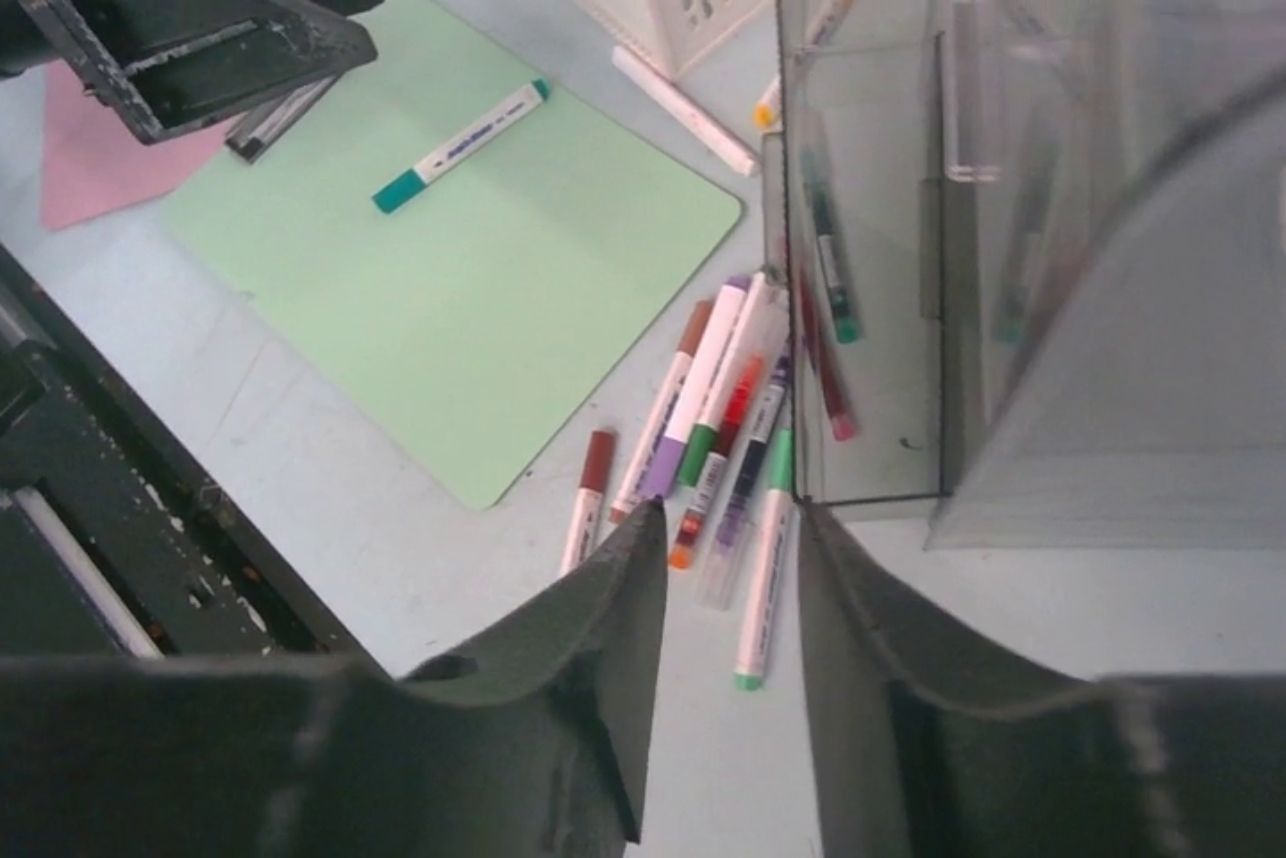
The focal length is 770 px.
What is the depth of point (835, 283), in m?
0.396
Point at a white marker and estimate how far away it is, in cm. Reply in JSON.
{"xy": [713, 134], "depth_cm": 42.9}
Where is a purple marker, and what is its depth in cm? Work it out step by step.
Position in the image: (718, 580)
Endpoints: (711, 607), (779, 359)
Size in pixels = √((779 − 711)² + (607 − 359)²) = 257 px
Real size ≈ 12.6 cm
Distance = focal length × real size / size in pixels = 770 × 12.6 / 257 = 37.8 cm
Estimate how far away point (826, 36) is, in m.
0.446
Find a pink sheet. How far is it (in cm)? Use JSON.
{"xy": [109, 170], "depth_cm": 49.8}
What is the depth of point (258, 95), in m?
0.282
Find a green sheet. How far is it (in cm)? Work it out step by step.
Position in the image: (467, 304)
Endpoints: (318, 367), (558, 90)
Size in pixels = √((558 − 318)² + (367 − 90)²) = 367 px
Real size ≈ 21.5 cm
Distance = focal length × real size / size in pixels = 770 × 21.5 / 367 = 45.1 cm
